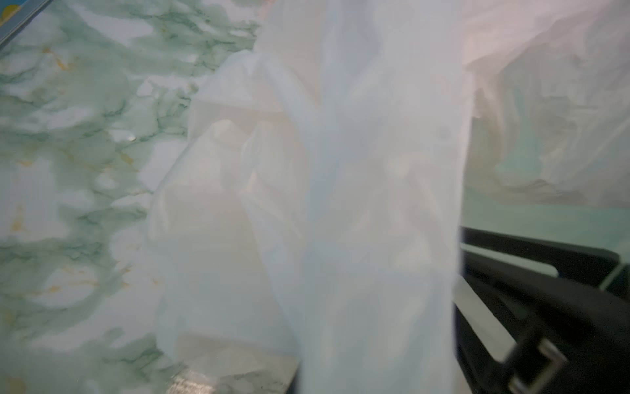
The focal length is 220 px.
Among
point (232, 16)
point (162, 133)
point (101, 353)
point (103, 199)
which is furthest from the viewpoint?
point (232, 16)

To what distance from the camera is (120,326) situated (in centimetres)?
14.4

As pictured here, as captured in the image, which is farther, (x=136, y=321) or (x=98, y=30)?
(x=98, y=30)

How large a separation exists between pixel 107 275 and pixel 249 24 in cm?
23.8

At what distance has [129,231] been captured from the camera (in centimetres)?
15.9

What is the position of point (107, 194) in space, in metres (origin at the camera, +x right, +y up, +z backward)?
(-0.161, -0.007, -0.162)

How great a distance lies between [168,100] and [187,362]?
18.9 centimetres

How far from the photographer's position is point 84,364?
0.446 ft

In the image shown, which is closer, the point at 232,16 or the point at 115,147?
the point at 115,147

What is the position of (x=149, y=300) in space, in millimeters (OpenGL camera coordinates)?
(-121, -74, -151)

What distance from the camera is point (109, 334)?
14.2 cm

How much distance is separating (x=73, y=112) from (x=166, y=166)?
8.1cm

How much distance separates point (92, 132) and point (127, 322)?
136 millimetres

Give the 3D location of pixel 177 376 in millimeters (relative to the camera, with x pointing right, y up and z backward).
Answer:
(-97, -117, -143)

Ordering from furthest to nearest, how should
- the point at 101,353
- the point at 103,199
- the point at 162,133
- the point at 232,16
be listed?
the point at 232,16 → the point at 162,133 → the point at 103,199 → the point at 101,353

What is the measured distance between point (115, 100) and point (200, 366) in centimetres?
20.3

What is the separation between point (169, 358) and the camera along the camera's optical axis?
14.5 cm

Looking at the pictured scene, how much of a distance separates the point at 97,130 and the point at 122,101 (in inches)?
1.12

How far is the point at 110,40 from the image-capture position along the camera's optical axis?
19.4 cm

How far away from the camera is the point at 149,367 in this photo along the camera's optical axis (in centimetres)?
14.2

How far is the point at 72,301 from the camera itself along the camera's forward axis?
143 millimetres

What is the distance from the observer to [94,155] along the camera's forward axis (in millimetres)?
167

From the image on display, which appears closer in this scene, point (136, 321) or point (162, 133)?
point (136, 321)
